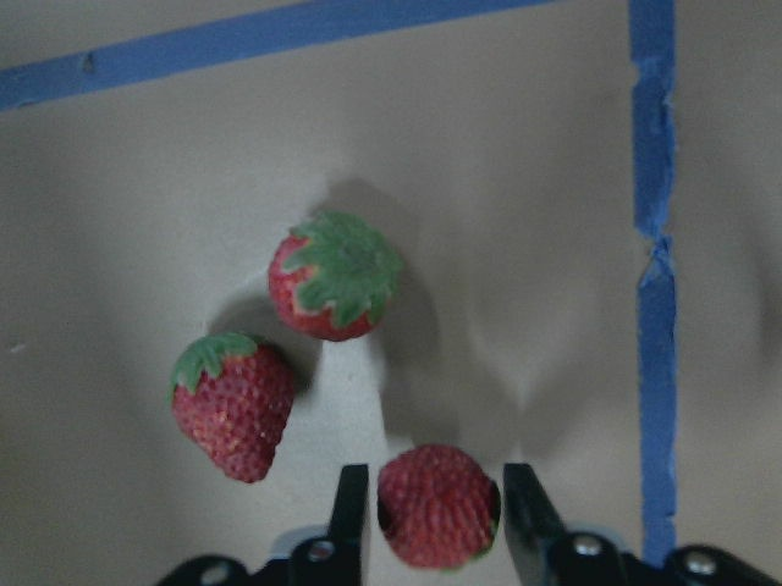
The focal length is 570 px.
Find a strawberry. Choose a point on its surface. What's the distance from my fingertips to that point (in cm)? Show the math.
Where the fingertips would meet: pixel (435, 498), depth: about 16.0 cm
Strawberry: pixel (232, 381), depth: about 14.1 cm
Forward = object depth - fingertip depth = 14.1 - 16.0 = -1.9 cm
Right of the fingertips: about -5.2 cm
Down from the fingertips: about -3.6 cm
Straight-line distance = sqrt(forward^2 + right^2 + down^2) = sqrt((-1.9)^2 + (-5.2)^2 + (-3.6)^2) = 6.6 cm
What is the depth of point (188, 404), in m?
0.142
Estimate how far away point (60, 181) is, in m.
0.158
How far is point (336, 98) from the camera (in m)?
0.143
